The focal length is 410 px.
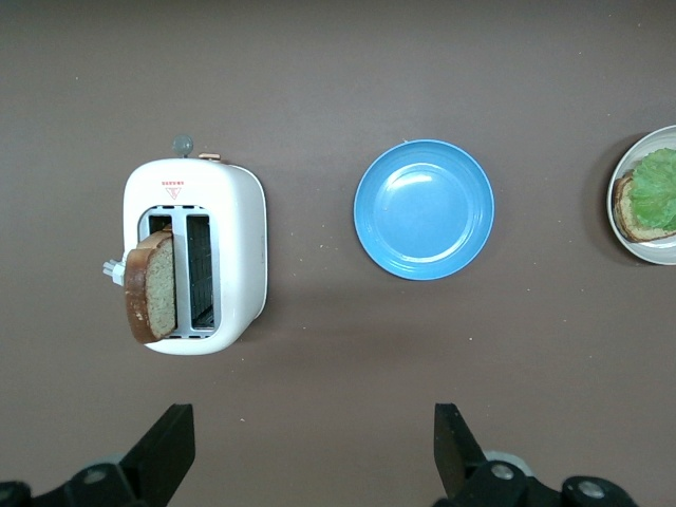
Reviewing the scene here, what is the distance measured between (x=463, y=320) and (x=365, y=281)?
161 mm

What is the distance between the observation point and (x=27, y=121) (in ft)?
1.92

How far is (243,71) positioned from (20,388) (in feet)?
1.97

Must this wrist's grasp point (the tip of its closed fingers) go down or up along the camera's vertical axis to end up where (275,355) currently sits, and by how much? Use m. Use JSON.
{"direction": "down", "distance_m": 0.088}

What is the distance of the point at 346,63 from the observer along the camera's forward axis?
1.882 ft

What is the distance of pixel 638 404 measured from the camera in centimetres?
64.4

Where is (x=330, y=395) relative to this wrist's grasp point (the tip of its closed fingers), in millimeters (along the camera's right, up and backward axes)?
(-8, -153, -477)

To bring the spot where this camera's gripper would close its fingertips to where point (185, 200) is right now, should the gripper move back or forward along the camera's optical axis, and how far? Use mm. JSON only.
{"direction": "forward", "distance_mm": 274}

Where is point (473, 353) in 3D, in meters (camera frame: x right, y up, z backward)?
(0.205, -0.147, -0.632)

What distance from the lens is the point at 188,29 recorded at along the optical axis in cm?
56.7

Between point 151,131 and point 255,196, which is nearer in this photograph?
point 255,196

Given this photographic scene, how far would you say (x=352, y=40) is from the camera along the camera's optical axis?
569 millimetres

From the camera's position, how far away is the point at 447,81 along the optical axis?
22.73 inches

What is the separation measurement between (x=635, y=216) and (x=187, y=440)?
649mm

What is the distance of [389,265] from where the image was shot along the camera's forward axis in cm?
59.6

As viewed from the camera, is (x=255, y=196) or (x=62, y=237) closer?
(x=255, y=196)

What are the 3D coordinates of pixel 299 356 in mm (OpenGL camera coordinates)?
(-65, -152, -633)

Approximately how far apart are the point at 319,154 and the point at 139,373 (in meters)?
0.44

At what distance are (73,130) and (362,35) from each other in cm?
43.6

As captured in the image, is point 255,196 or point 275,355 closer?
point 255,196

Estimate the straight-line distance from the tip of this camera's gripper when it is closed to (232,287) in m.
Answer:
0.31

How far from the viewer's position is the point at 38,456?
655 millimetres

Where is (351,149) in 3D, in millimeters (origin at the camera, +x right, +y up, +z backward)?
(14, 157, -590)

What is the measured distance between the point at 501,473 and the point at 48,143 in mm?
709

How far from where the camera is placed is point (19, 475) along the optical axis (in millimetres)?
659
